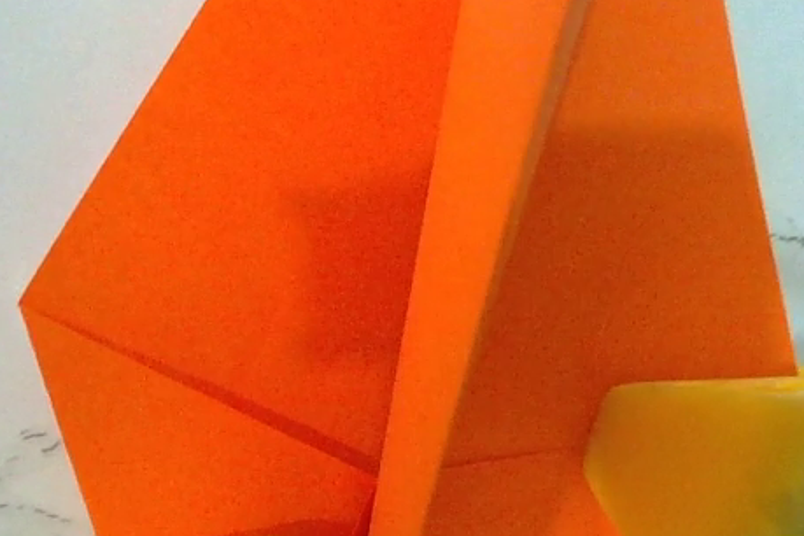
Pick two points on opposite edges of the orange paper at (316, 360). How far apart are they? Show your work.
Real size ≈ 10.2 cm
Opposite edges: (57, 411), (772, 272)
Size in the image = sqrt((772 - 57)^2 + (411 - 272)^2) = 728 px
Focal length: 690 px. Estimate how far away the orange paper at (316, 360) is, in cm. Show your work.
Distance from the camera = focal length * real size / size in the image = 690 * 10.2 / 728 = 9.7 cm
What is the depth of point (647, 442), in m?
0.088
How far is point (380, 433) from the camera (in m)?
0.100
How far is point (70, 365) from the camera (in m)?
0.090
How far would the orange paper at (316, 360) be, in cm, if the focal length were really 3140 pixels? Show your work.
Distance from the camera = focal length * real size / size in the image = 3140 * 10.2 / 728 = 44.0 cm
